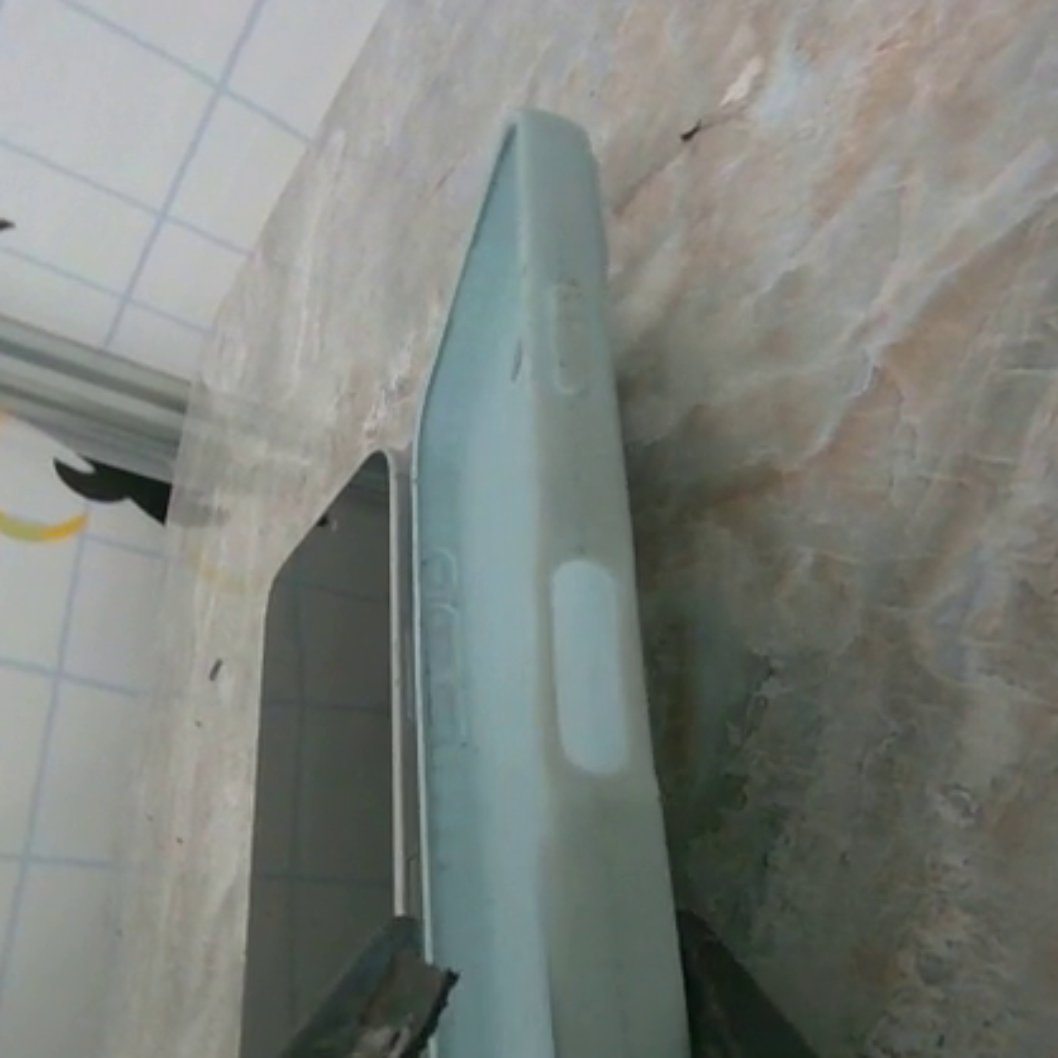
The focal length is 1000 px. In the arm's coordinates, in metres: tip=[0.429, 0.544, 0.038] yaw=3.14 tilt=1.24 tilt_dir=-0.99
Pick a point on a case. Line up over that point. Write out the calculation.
Case: at (550, 763)
Where the gripper would land: (730, 983)
Error right in the picture ≈ 0.015 m, after correcting for the viewing angle (in raw pixels, the point is left of the landing spot)
Error up in the picture ≈ 0.015 m
Picture right, in the arm's axes = (cos(yaw), sin(yaw)) = (cos(3.14), sin(3.14)) = (-1.000, 0.002)
Picture up, in the arm's axes = (-sin(yaw), cos(yaw)) = (-0.002, -1.000)
Move = error right · picture right + error up · picture up = 0.015 · (-1.000, 0.002) + 0.015 · (-0.002, -1.000) = (-0.015, -0.015) m
Goal = tip + move = (0.429, 0.544) + (-0.015, -0.015) = (0.414, 0.529) m
Distance to move = √((-0.015)² + (-0.015)²) = 0.021 m
Lined up before moving (within 0.02 m)? 0.021 ≥ 0.02, so no
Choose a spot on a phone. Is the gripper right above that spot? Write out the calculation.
Phone: at (322, 788)
Where the gripper would land: (730, 983)
Error right in the picture ≈ -0.099 m
Error up in the picture ≈ 0.044 m
Picture right, in the arm's axes = (cos(yaw), sin(yaw)) = (cos(3.14), sin(3.14)) = (-1.000, 0.002)
Picture up, in the arm's axes = (-sin(yaw), cos(yaw)) = (-0.002, -1.000)
Move = error right · picture right + error up · picture up = -0.099 · (-1.000, 0.002) + 0.044 · (-0.002, -1.000) = (0.099, -0.044) m
Goal = tip + move = (0.429, 0.544) + (0.099, -0.044) = (0.528, 0.500) m
Distance to move = √(0.099² + (-0.044)²) = 0.108 m
Lined up (within 0.02 m)? 0.108 ≥ 0.02, so no
